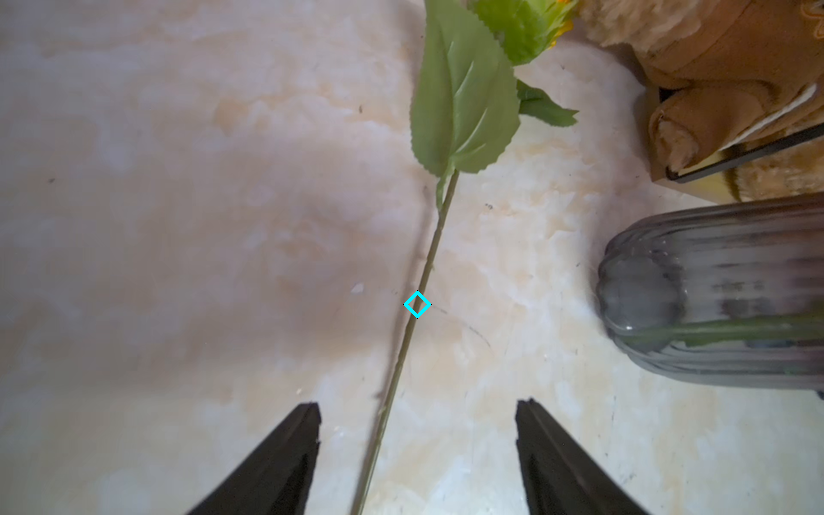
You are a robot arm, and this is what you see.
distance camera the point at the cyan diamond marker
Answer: Approx. 16.7 cm.
